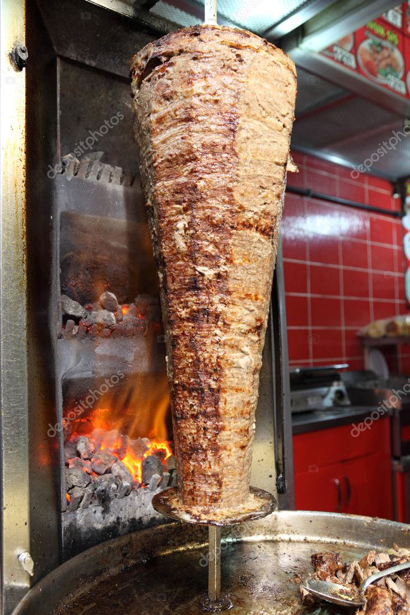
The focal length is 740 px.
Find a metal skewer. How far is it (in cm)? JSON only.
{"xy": [214, 564], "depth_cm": 133.4}
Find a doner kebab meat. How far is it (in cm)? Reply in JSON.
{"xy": [215, 239], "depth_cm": 129.3}
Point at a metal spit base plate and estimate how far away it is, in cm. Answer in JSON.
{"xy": [229, 516], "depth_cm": 128.0}
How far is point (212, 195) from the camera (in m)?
1.289
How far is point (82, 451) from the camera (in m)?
1.624
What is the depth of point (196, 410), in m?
1.305
